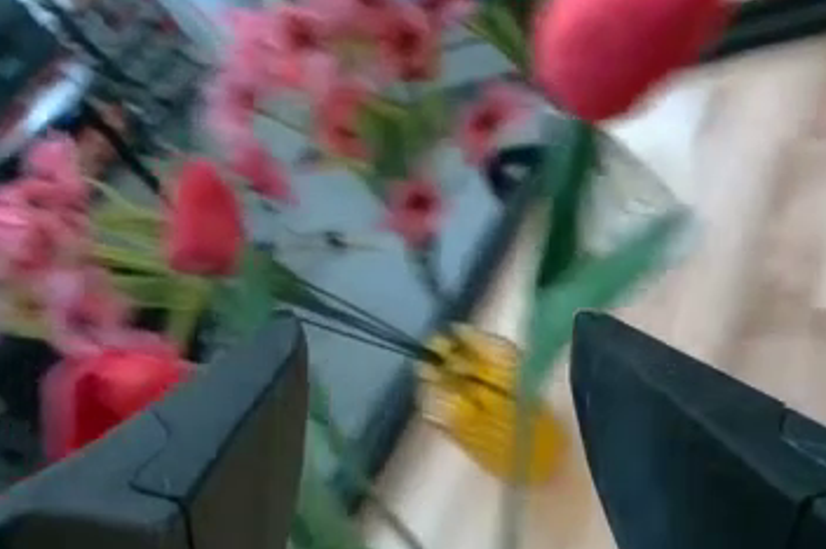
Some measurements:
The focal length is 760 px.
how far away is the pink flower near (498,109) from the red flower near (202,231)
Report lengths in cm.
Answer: approx. 12.1 cm
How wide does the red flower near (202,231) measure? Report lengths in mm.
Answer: approx. 27 mm
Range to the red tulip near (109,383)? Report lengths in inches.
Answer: approx. 5.7 in
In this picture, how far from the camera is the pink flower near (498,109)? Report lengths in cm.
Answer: approx. 29.2 cm
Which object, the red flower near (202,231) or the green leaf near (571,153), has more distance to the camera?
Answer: the red flower
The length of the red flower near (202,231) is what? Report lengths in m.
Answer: approx. 0.043 m
